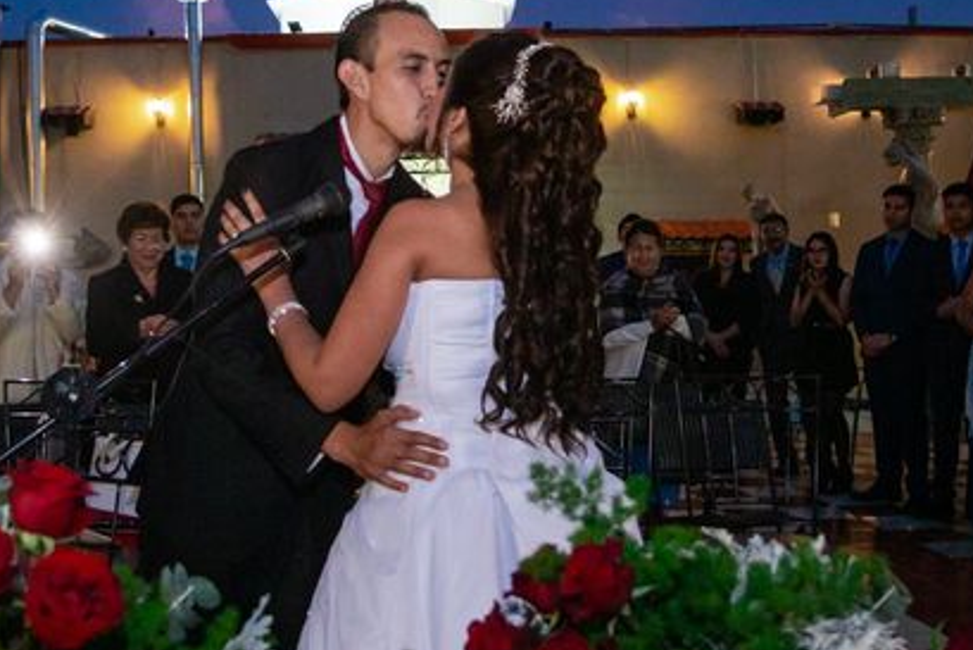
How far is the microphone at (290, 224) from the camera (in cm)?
241.0
